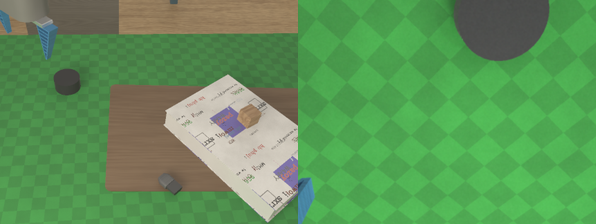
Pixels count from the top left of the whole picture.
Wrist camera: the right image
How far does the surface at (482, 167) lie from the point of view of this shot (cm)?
About 21.4 centimetres
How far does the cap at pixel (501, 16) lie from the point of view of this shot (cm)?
About 14.8 centimetres
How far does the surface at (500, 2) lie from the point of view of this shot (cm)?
About 14.5 centimetres
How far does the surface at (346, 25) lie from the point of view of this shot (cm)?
About 16.5 centimetres
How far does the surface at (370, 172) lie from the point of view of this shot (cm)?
About 20.9 centimetres
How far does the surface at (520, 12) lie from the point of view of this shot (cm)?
About 14.8 centimetres
